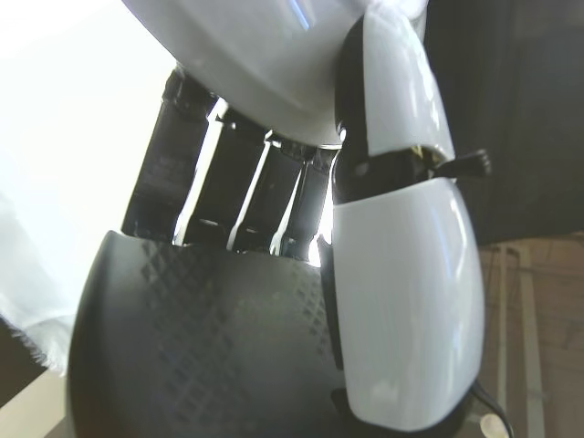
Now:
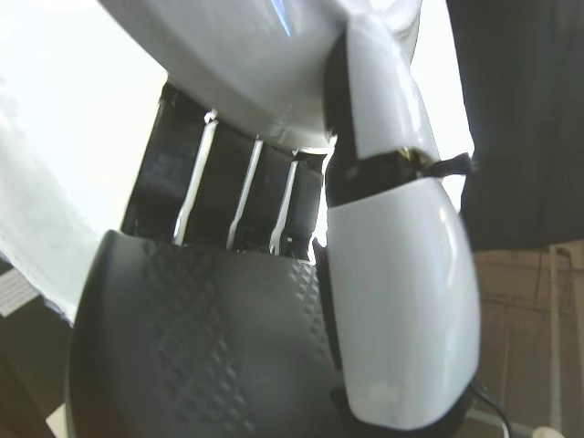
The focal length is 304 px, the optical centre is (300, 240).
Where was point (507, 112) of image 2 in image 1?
[464, 114]
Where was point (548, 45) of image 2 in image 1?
[503, 52]
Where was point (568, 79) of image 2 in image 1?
[519, 86]
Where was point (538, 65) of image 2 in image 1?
[493, 70]
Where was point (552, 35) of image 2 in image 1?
[506, 42]
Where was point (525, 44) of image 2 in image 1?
[481, 49]
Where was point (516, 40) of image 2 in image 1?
[474, 45]
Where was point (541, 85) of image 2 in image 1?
[495, 90]
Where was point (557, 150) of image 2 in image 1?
[508, 152]
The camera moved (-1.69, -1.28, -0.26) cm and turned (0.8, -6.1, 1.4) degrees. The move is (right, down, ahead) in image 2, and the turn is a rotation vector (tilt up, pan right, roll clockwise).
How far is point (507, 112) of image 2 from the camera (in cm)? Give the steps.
Same point in image 1: (464, 114)
Lens distortion: small
Without the rotation = (464, 114) rotated by (-0.8, 6.1, -1.4) degrees = (504, 106)
Disparity in y = 106 - 112 = -6 px, too small to triangulate
Depth by eye ≈ 81.3 cm
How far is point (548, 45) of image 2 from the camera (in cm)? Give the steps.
Same point in image 1: (503, 52)
Lens distortion: too large to triangulate
Depth by eye ≈ 71.3 cm
